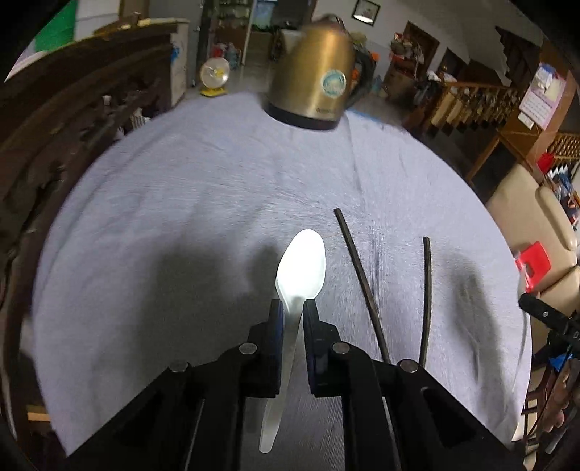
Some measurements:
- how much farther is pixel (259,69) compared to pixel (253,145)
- Depth difference is 254.2 cm.
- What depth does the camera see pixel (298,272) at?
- Depth: 12.3 cm.
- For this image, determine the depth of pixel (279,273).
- About 12.3 cm.
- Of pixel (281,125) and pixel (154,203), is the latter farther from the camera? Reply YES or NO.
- NO
